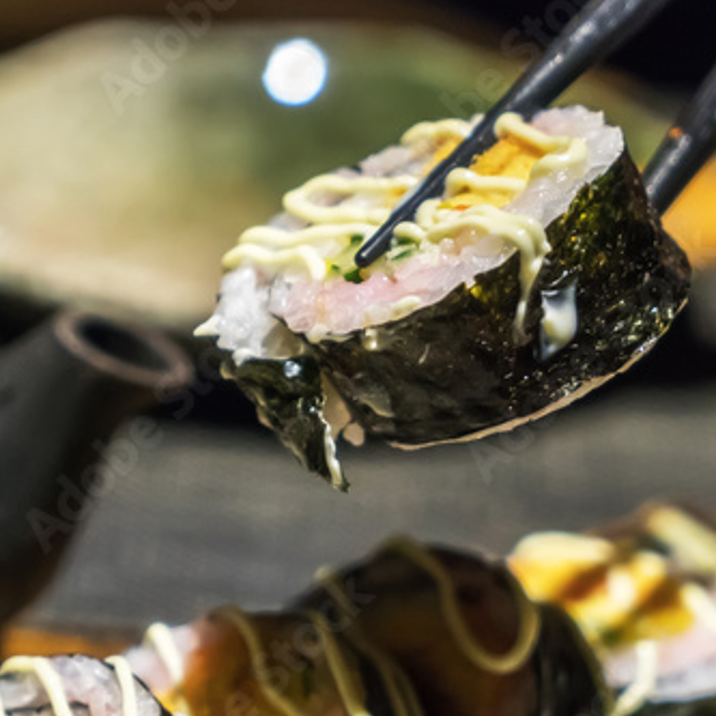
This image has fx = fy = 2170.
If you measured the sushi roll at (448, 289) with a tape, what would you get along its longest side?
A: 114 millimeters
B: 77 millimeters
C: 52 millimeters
C
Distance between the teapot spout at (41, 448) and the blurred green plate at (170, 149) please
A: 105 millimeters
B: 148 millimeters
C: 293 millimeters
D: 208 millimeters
D
